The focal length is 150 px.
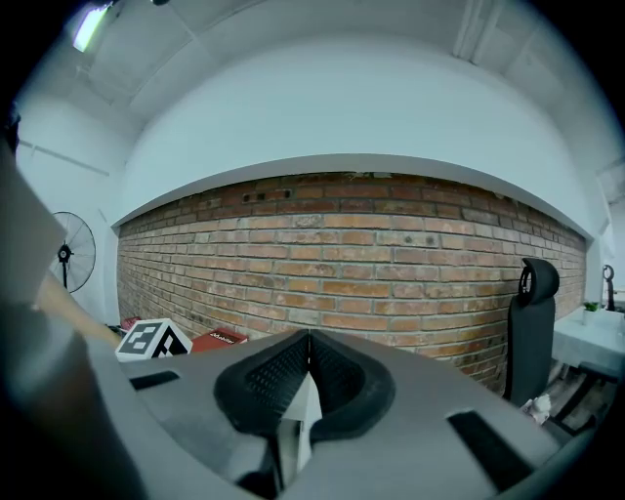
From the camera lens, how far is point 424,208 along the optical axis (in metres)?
0.435

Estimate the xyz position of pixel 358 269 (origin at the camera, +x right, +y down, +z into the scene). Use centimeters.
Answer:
(15.1, 5.1, 47.2)

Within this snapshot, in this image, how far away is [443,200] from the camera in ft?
1.372

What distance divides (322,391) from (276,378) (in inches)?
1.63

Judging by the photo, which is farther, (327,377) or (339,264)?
(339,264)

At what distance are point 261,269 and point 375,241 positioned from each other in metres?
0.422

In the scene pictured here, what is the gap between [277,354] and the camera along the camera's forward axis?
0.236ft

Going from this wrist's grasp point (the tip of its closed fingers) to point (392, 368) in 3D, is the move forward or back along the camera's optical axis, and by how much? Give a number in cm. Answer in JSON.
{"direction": "back", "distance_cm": 5.3}

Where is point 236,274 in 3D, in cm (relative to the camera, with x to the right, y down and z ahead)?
(-31.1, 8.8, 56.3)

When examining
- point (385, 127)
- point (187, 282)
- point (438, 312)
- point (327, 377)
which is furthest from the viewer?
point (187, 282)

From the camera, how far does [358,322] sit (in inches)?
18.00

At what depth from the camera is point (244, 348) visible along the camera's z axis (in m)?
0.074

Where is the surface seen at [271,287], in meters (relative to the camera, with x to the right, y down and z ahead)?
(-0.151, 0.126, 0.528)

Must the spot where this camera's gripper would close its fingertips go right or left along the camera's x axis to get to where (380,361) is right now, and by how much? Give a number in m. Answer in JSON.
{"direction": "right", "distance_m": 0.041}

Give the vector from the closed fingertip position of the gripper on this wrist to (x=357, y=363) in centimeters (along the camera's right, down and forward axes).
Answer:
(2.9, 0.0, -4.7)

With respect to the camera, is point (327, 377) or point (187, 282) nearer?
point (327, 377)

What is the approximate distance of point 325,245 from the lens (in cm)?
50.0

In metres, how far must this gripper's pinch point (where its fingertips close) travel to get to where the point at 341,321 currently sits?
0.417

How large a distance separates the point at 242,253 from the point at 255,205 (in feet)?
0.665

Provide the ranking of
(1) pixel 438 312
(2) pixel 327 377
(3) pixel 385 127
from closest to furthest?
(2) pixel 327 377 → (3) pixel 385 127 → (1) pixel 438 312

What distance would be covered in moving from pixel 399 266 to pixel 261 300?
51.0 centimetres

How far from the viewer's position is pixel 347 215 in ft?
1.615

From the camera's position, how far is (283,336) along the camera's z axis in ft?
0.314

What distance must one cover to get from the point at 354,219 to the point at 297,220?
20.4 cm

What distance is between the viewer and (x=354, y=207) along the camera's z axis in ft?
1.601

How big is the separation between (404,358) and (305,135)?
54.9 cm
